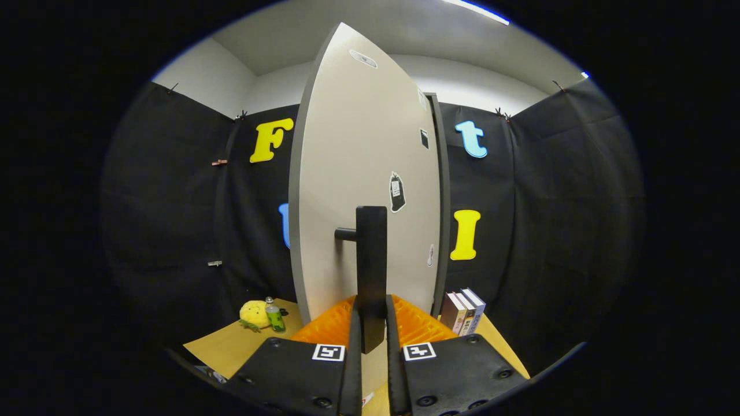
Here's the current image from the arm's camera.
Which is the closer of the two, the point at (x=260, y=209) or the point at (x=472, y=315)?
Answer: The point at (x=472, y=315)
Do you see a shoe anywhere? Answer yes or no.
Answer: No
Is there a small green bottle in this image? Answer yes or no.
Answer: Yes
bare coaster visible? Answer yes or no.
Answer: No
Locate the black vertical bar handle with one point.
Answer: (x=370, y=260)
